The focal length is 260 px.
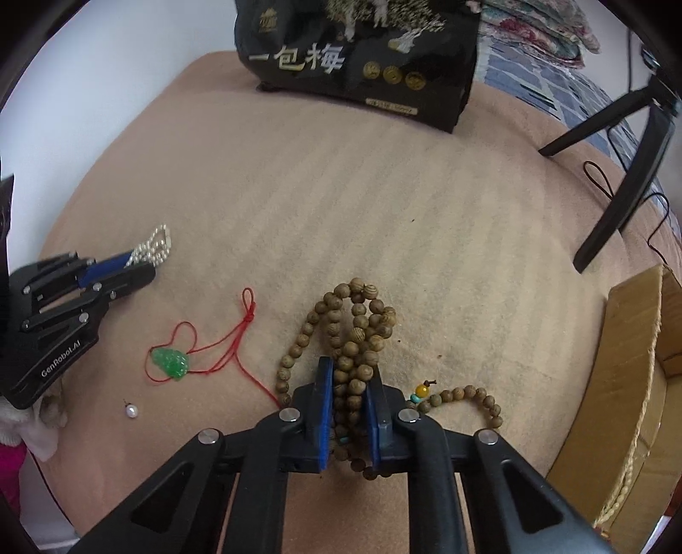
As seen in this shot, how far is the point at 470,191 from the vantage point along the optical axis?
15.9 cm

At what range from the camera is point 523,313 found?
0.129m

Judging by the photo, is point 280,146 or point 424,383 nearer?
point 424,383

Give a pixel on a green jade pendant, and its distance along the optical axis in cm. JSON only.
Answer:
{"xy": [170, 361], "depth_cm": 13.0}

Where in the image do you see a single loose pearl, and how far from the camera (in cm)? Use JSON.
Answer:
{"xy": [131, 411], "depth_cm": 11.8}

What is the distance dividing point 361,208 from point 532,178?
15.8 cm

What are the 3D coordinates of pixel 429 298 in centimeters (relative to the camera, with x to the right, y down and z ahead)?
(4.6, 0.1, 13.6)

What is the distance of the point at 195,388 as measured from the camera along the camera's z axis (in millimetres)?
126

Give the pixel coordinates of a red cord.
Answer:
[249, 313]

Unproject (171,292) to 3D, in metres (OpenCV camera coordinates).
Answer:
(-0.113, -0.003, 0.147)

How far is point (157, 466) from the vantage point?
0.109 metres

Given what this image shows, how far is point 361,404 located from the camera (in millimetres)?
98

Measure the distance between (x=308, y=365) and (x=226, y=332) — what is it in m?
0.051

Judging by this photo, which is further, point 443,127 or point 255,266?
point 443,127

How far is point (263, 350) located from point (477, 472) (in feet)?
0.371

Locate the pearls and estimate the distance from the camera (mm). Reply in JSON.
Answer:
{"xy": [155, 248], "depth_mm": 157}

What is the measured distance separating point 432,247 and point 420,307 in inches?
1.49

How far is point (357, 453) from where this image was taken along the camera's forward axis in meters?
0.105

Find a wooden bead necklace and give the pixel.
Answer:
[362, 324]

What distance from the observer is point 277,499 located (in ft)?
0.151

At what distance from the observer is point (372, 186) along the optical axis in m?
0.163

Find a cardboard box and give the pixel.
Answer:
(630, 383)
